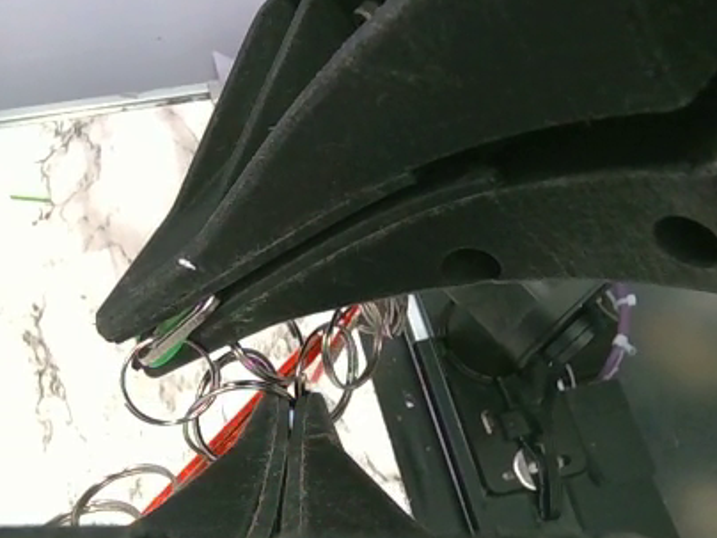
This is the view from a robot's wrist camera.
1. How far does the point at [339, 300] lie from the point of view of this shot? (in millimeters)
114 millimeters from the camera.
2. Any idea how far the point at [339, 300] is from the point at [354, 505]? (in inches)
Somewhere around 1.5 inches.
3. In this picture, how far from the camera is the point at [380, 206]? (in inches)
I'd say 3.9 inches.
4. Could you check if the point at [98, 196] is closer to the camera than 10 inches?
No
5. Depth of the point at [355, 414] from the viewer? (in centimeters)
Approximately 43.9 centimeters.
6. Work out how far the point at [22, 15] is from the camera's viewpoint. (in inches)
That's 20.0 inches.
